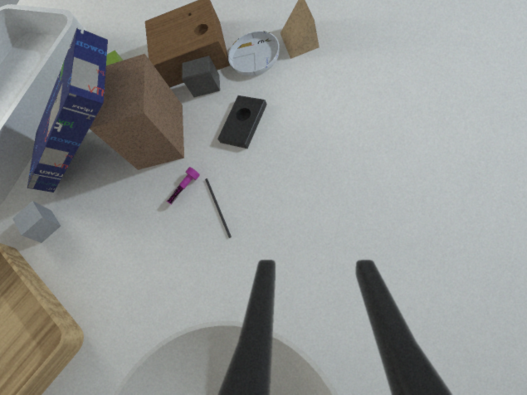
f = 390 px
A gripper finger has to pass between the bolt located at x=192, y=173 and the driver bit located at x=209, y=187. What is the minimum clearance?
7 mm
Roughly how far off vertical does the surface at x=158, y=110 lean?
0 degrees
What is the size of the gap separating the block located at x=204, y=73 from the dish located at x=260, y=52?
18 mm
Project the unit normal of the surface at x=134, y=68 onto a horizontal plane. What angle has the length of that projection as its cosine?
90 degrees
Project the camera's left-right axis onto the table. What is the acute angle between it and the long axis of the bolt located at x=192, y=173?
52 degrees
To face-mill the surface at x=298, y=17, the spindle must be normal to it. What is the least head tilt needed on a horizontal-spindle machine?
41 degrees
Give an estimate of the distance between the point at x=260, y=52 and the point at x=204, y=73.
83 mm
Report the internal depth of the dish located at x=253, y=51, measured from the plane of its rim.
8 mm
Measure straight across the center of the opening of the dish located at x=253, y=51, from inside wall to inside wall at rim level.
63 mm
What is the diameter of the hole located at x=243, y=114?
18 mm
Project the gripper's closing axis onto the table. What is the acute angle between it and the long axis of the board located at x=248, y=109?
69 degrees
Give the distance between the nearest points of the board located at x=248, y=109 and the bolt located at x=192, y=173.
45 mm
